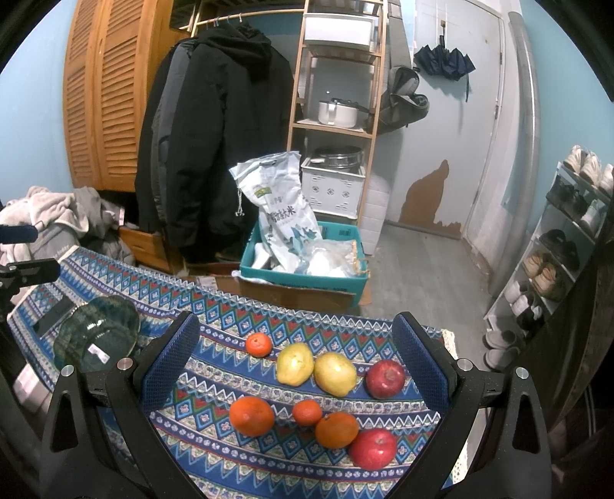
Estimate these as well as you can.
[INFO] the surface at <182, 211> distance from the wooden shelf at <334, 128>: 56 centimeters
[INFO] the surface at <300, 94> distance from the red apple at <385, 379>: 108 centimeters
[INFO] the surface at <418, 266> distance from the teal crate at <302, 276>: 97 centimeters
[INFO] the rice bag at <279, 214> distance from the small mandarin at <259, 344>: 39 centimeters
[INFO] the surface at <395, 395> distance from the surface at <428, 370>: 37 centimeters
